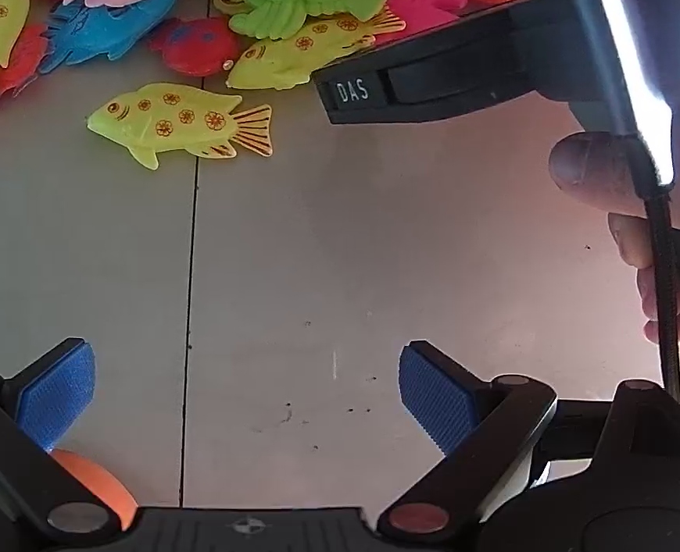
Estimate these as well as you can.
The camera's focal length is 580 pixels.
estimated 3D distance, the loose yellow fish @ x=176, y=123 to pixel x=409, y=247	108 mm.
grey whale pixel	No grey whale in this image.
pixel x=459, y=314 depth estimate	239 mm.
